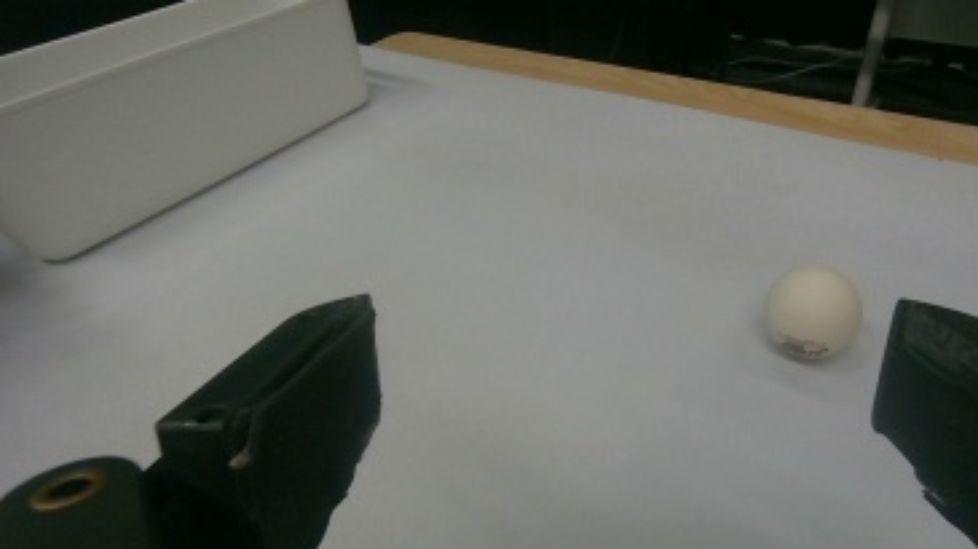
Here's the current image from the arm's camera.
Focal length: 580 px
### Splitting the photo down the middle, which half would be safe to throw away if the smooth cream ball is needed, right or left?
left

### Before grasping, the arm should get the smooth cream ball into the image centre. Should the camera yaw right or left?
right

